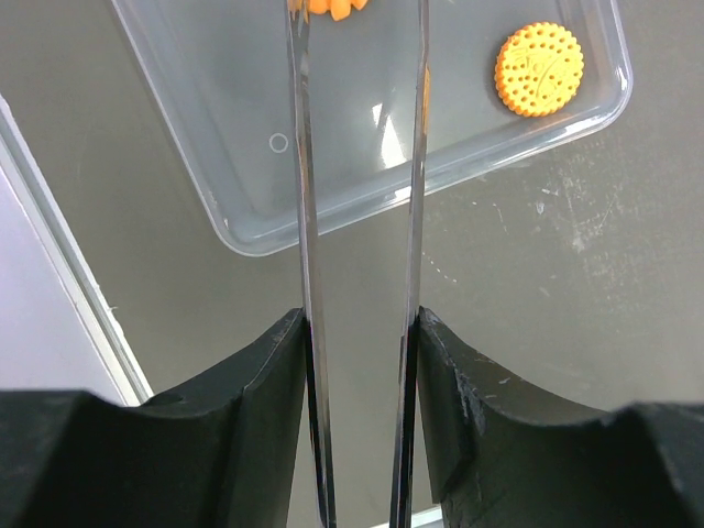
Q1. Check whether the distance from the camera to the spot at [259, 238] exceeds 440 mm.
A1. nope

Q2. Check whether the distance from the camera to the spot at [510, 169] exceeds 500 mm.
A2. nope

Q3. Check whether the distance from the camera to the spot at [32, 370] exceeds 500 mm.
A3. nope

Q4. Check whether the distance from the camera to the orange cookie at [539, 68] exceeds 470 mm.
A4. nope

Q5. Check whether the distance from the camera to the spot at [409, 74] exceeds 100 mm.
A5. yep

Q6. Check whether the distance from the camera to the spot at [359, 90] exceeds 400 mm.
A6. nope

